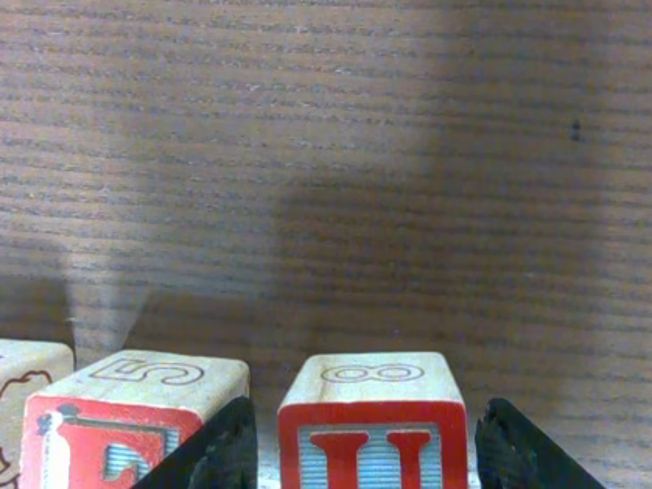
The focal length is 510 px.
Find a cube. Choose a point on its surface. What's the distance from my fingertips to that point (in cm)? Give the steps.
Where the fingertips would meet: pixel (358, 428), depth: about 9.5 cm
Cube: pixel (371, 418), depth: about 7.9 cm
Forward = object depth - fingertip depth = 7.9 - 9.5 = -1.6 cm
Right of the fingertips: about 0.2 cm
Down from the fingertips: about -0.7 cm
Distance = sqrt(forward^2 + right^2 + down^2) = sqrt((-1.6)^2 + 0.2^2 + (-0.7)^2) = 1.8 cm
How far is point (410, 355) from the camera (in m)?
0.11
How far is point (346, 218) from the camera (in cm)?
10.8
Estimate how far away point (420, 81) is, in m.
0.11
